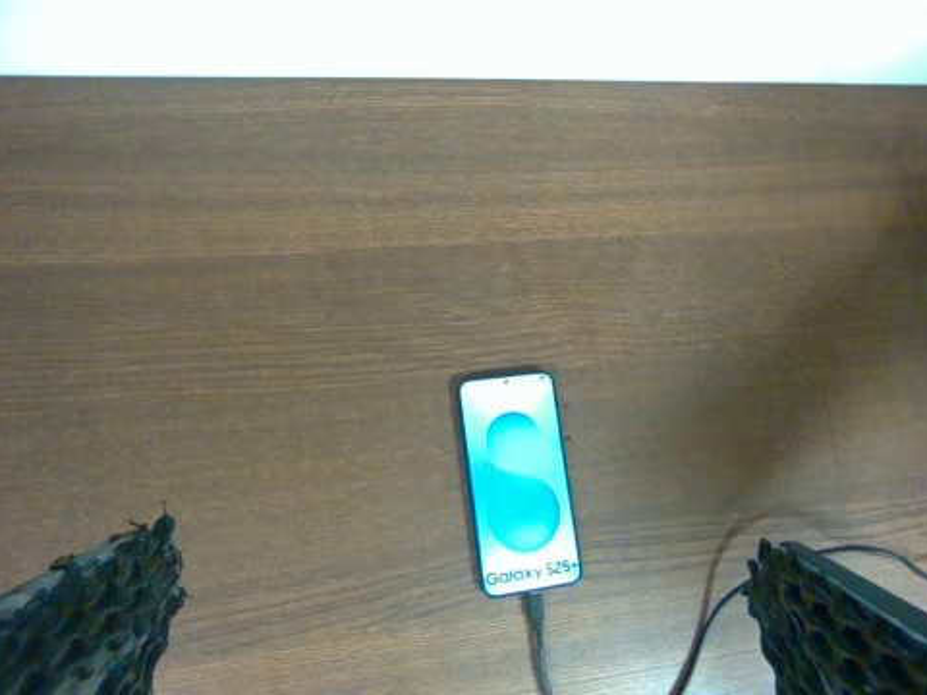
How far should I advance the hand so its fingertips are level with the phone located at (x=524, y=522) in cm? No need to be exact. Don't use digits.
Twenty-nine centimetres.
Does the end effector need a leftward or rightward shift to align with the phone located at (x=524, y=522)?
Right.
